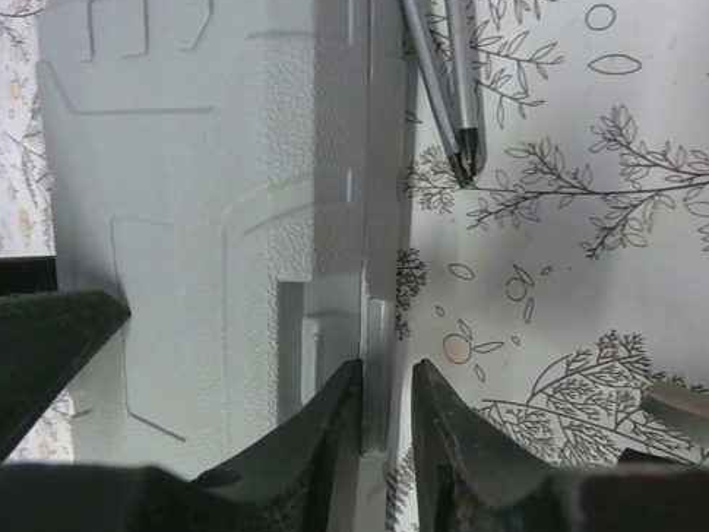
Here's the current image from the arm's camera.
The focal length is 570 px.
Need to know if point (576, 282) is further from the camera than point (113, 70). No
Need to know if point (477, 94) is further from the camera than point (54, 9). No
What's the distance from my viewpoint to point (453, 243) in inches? Approximately 6.2 inches
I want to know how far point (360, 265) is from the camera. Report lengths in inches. Approximately 5.7 inches
